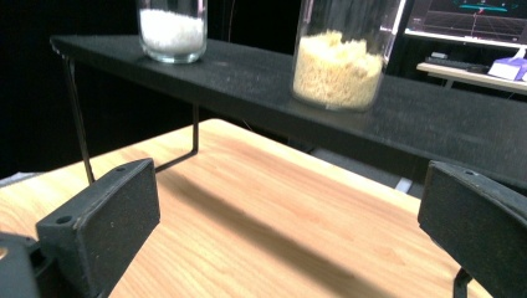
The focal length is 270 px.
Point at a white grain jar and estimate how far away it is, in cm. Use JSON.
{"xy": [173, 27], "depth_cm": 22.2}
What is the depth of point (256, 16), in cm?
135.4
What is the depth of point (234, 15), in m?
1.396
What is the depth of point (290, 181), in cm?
47.7
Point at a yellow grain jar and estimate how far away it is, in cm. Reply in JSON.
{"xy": [338, 52], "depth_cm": 14.9}
